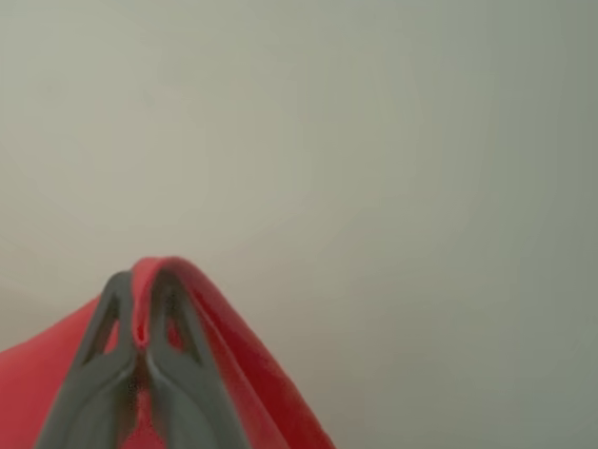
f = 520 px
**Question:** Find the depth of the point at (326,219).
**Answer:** about 27 centimeters

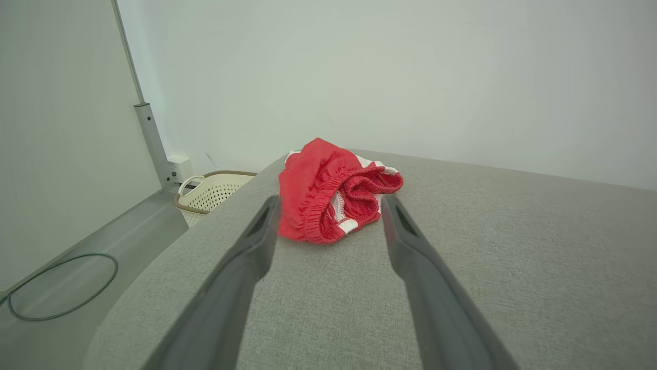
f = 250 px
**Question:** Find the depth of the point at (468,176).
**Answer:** about 40 centimeters

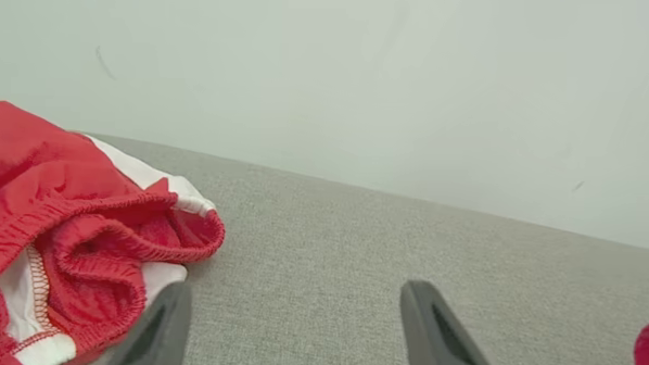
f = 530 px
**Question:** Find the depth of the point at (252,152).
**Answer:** about 62 centimeters

